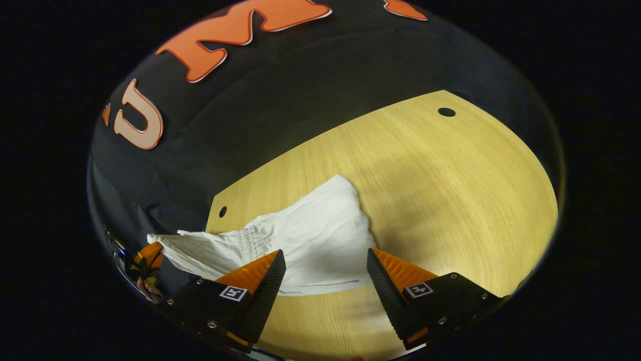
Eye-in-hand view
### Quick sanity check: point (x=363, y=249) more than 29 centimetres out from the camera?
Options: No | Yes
No

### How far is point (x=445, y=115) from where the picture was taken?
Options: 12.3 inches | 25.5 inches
12.3 inches

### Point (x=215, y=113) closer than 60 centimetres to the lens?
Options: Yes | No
Yes

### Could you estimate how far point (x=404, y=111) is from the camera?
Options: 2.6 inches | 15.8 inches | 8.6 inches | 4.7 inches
15.8 inches

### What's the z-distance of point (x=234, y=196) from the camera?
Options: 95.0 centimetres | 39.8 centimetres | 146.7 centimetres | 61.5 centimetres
61.5 centimetres

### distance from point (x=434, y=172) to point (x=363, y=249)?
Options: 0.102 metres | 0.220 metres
0.220 metres

